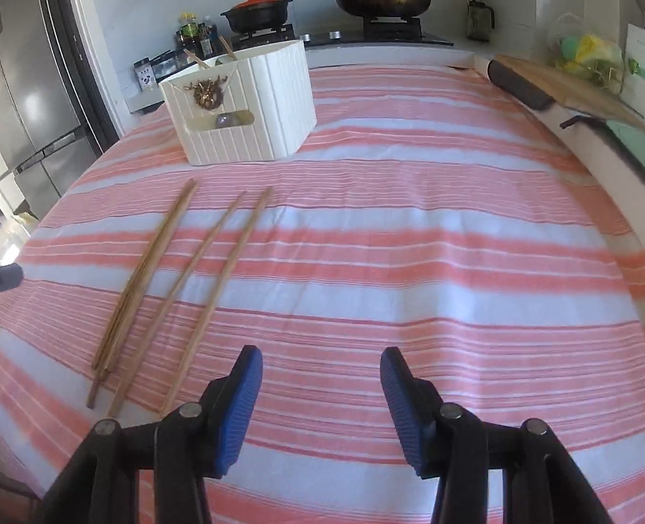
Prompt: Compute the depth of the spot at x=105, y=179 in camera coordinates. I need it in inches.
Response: 16.0in, roughly.

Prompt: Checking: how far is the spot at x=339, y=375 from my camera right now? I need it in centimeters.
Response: Maybe 15.8cm.

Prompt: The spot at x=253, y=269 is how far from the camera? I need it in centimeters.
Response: The spot at x=253, y=269 sits about 22.2cm away.

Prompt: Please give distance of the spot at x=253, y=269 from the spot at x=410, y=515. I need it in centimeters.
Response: approx 19.0cm

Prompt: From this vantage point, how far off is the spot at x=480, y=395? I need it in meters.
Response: Somewhere near 0.136m.

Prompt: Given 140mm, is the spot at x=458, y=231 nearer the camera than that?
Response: No.

